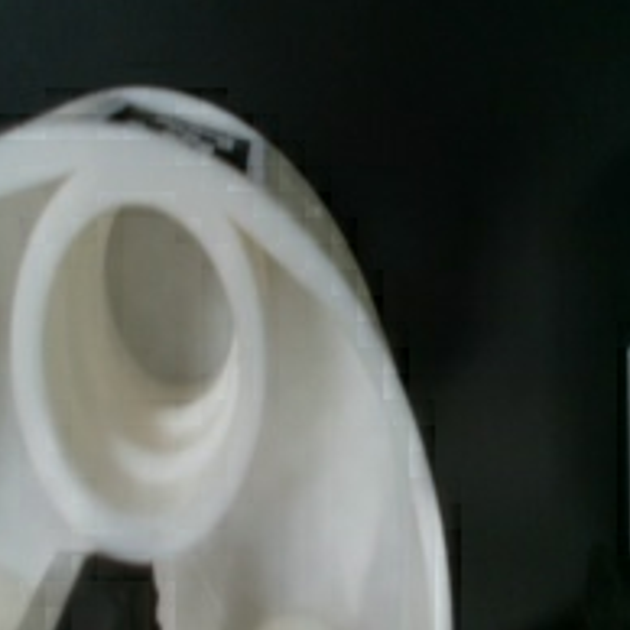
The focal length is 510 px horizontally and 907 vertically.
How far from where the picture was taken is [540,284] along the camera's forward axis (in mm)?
106

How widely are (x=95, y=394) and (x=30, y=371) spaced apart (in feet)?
0.043

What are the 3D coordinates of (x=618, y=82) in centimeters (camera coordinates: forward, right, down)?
(10.1, 6.1, -2.6)

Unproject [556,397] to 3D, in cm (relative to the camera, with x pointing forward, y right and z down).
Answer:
(11.1, 5.3, 1.0)

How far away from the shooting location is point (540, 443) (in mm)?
113

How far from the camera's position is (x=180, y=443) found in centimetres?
8.3

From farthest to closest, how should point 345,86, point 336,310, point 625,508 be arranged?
point 625,508 → point 345,86 → point 336,310

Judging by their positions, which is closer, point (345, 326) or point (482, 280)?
point (345, 326)

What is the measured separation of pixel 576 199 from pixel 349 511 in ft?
0.193

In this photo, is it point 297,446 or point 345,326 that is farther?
point 297,446

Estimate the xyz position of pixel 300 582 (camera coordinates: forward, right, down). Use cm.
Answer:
(10.1, -0.3, 3.0)

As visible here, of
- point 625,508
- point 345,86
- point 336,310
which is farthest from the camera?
point 625,508

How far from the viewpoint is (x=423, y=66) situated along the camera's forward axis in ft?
0.318

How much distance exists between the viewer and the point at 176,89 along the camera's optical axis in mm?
94

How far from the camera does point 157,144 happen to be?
0.065m

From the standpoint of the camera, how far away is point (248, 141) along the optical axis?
0.087 metres

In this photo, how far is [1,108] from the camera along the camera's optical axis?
3.61 inches

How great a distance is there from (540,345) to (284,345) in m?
0.056

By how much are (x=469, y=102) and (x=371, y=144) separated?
20mm

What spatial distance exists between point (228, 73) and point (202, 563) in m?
0.052

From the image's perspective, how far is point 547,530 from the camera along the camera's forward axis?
117 millimetres
